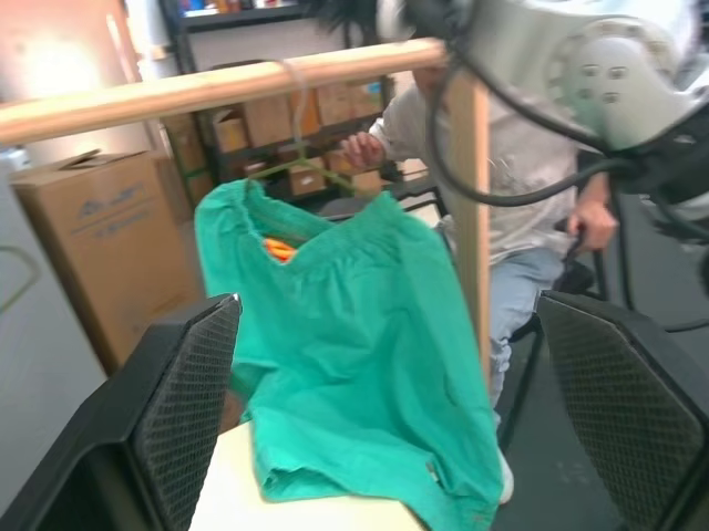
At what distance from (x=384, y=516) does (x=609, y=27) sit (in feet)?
1.090

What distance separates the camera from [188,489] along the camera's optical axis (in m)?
0.073

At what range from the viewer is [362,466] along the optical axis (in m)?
0.354

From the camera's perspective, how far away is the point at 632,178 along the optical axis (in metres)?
0.213

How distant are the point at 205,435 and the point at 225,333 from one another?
0.022 metres

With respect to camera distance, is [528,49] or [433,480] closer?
[528,49]

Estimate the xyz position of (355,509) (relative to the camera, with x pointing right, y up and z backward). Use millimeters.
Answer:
(-2, -185, -329)

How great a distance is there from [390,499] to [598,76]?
312 mm

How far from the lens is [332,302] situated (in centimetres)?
41.2

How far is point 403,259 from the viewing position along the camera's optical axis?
37.4 cm

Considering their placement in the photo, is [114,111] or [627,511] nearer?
[627,511]

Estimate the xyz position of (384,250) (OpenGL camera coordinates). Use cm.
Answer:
(2.4, 1.5, -38.6)

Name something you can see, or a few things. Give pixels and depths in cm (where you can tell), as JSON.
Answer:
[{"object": "olive wire hanger", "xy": [300, 160]}, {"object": "wooden rail", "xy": [209, 87], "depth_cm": 32.9}, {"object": "teal shorts", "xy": [355, 353], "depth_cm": 43.0}]

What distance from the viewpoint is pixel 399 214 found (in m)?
0.375

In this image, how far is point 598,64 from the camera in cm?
19.2

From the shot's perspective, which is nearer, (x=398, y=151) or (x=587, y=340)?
(x=587, y=340)

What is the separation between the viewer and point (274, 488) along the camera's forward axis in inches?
13.87

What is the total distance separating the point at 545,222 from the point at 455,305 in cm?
71.3
